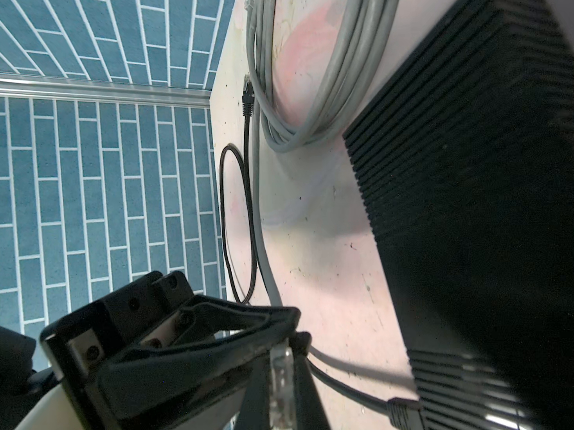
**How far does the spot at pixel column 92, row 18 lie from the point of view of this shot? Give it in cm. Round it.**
About 42 cm.

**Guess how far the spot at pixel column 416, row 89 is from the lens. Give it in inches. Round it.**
It's about 3 in away.

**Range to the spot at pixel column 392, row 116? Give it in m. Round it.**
I'd say 0.10 m.

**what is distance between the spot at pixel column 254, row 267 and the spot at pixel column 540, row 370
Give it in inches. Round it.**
13 in or so.

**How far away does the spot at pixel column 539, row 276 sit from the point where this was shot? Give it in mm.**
Its depth is about 63 mm.

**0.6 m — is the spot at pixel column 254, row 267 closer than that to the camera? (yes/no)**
yes

